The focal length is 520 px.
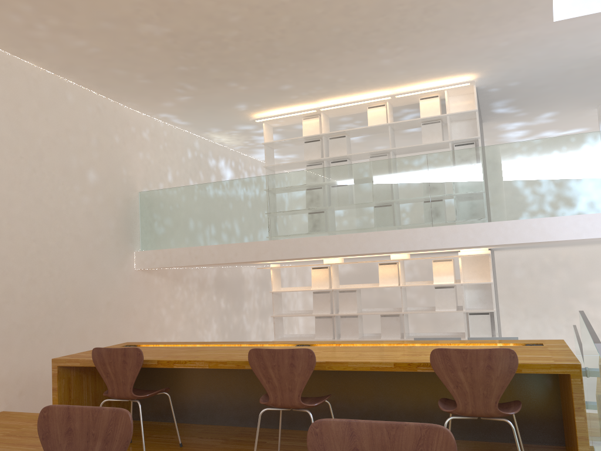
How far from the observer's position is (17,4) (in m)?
4.30

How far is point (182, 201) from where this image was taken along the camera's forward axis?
254 inches

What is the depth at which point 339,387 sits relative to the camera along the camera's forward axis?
3517mm

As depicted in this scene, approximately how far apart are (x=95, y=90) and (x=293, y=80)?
231 centimetres

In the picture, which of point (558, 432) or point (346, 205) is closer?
point (558, 432)

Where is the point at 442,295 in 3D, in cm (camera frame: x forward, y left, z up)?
(637, -174, -86)

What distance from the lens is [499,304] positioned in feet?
32.5

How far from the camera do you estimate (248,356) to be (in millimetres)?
2828

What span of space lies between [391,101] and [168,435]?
4.85 metres

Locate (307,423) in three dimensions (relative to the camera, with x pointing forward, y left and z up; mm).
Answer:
(3586, -47, -1361)

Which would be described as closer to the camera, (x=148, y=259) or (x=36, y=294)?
(x=36, y=294)

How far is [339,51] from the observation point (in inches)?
212

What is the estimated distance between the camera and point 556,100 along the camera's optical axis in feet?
24.2

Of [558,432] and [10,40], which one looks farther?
[10,40]

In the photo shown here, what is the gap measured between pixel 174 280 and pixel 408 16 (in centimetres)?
457

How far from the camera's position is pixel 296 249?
573cm

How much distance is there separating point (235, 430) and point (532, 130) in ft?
25.2

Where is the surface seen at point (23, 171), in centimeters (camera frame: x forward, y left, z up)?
(510, 272, 53)

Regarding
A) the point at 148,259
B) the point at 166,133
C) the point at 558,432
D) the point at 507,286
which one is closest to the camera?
the point at 558,432

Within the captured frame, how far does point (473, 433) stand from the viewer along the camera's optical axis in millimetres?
3193

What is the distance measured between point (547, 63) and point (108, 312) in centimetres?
581

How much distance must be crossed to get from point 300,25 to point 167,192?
9.11 ft

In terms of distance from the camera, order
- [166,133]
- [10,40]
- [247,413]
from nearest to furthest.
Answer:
[247,413]
[10,40]
[166,133]
